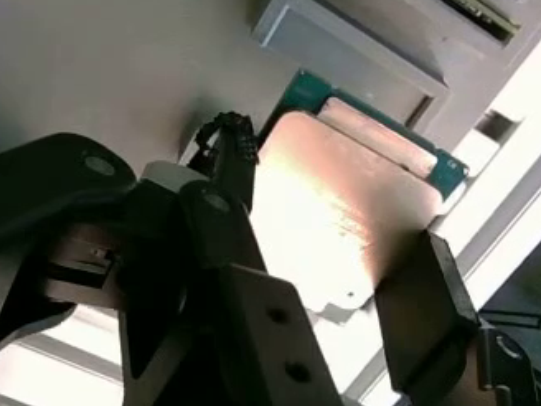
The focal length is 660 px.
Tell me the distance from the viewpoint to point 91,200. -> 10.2 centimeters
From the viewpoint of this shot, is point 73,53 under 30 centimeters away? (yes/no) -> yes
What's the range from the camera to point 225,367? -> 8.3 centimeters
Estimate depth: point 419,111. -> 19.1 centimeters
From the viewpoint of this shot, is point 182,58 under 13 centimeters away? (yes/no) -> no
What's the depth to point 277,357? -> 8.1 centimeters
